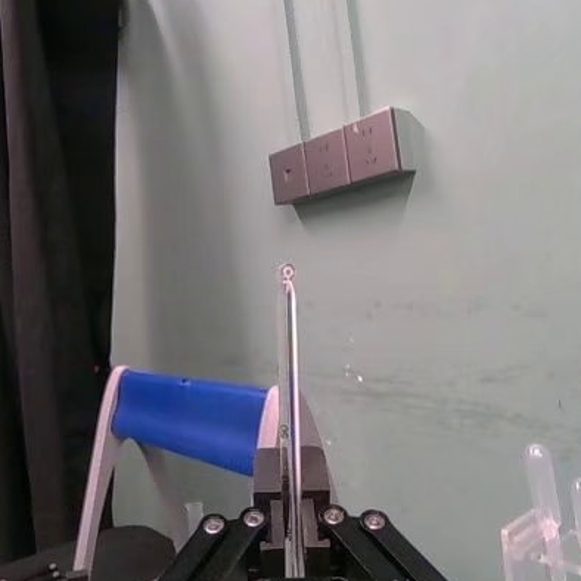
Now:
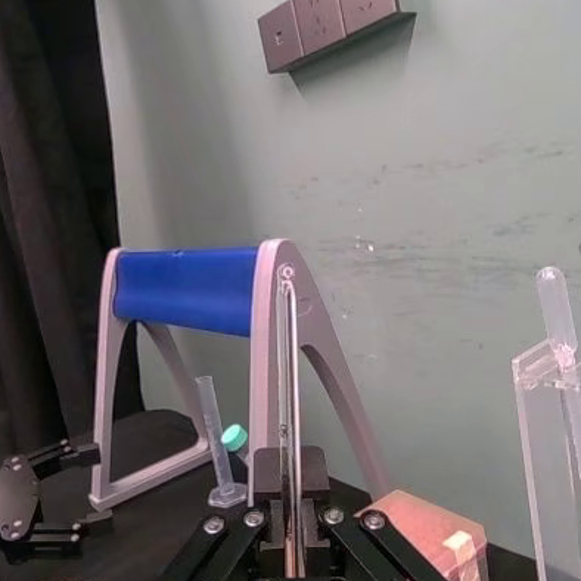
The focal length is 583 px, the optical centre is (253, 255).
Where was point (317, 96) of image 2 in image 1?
[318, 230]
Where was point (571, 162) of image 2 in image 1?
[552, 323]
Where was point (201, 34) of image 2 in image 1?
[213, 158]
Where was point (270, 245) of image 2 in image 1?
[279, 391]
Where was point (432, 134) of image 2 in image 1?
[425, 280]
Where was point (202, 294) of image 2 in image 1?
[206, 426]
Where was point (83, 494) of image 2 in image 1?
out of view
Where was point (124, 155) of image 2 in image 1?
[124, 257]
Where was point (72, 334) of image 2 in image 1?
[56, 437]
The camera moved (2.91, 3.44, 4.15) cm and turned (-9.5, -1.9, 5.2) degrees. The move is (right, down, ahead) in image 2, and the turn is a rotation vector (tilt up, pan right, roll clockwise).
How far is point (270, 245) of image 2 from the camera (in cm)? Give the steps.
Same point in image 1: (279, 391)
Lens distortion: small
Without the rotation = (279, 391) rotated by (9.5, 1.9, -5.2) degrees = (305, 289)
Parallax in y = 289 - 245 = 44 px
Pixels from centre = 289 - 255 = 34 px
Depth = (focal length * move down - pixels from centre * move ahead) / parallax = (583 * 3.44 - 34 * 4.15) / 44 = (2005.52 - 141.1) / 44 = 1864.42 / 44 = 42.4 cm
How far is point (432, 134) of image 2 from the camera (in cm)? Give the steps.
Same point in image 1: (425, 280)
Lens distortion: small
Without the rotation = (425, 280) rotated by (9.5, 1.9, -5.2) degrees = (445, 166)
Parallax in y = 166 - 134 = 32 px
Pixels from centre = 166 - 255 = -89 px
Depth = (focal length * move down - pixels from centre * move ahead) / parallax = (583 * 3.44 - (-89) * 4.15) / 32 = (2005.52 - (-369.35)) / 32 = 2374.87 / 32 = 74.2 cm
